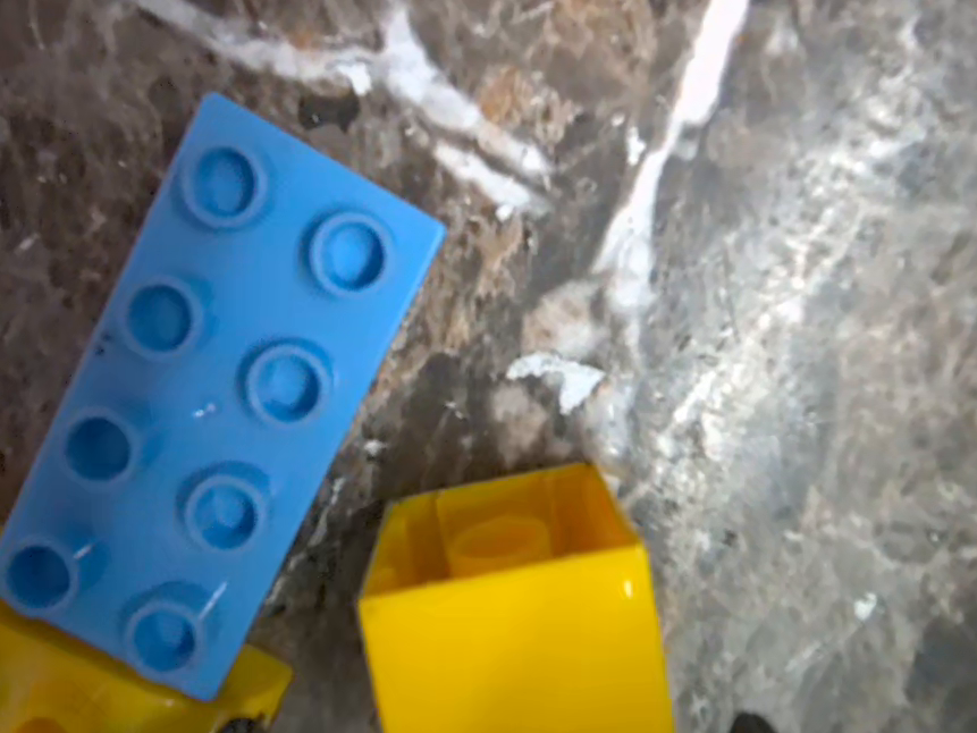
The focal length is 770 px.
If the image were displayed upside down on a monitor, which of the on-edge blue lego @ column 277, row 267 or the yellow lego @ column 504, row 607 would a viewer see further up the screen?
The yellow lego
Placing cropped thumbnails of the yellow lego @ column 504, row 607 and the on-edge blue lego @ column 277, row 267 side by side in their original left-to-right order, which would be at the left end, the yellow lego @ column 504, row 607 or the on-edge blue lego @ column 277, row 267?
The on-edge blue lego
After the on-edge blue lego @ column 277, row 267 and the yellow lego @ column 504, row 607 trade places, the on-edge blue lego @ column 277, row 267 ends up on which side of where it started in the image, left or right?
Right
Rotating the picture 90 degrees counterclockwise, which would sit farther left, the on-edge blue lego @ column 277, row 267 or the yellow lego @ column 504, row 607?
The on-edge blue lego
